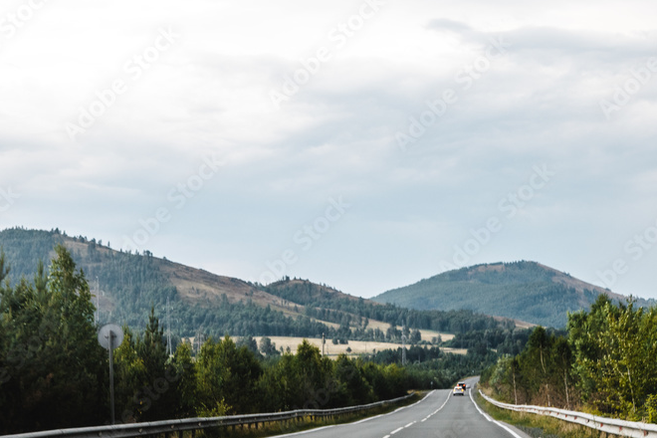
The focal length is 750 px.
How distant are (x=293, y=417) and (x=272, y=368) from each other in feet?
124

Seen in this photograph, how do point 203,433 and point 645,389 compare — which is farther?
point 645,389

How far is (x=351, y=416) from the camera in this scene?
52.8m

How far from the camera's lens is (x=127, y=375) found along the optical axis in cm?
3153

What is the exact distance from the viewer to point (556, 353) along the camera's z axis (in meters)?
76.7

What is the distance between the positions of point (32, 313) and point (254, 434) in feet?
27.3

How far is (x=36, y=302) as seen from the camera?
78.7 ft

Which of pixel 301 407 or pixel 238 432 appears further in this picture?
pixel 301 407

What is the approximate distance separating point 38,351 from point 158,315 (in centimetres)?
1698

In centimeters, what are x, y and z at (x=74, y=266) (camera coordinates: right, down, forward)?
(-2079, 394, 6324)

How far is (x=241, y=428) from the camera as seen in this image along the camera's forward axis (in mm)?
26428

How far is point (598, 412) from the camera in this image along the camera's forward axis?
84.6 feet

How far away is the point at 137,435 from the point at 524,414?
27772 mm

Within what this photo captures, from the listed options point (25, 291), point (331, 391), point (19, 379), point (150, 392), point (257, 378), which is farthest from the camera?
point (331, 391)

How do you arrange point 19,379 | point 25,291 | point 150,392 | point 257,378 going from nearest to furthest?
point 19,379 → point 25,291 → point 150,392 → point 257,378

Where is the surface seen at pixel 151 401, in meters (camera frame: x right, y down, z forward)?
(-7.45, 7.75, 32.12)

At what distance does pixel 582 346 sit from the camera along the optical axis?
7447 cm

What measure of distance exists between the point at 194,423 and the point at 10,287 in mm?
6975

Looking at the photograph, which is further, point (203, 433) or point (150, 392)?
point (150, 392)

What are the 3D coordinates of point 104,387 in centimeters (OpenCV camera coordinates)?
(-749, 567, 2555)

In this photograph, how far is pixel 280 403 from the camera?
2434 inches

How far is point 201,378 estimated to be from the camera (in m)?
53.5

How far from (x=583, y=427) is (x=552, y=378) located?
52.1m
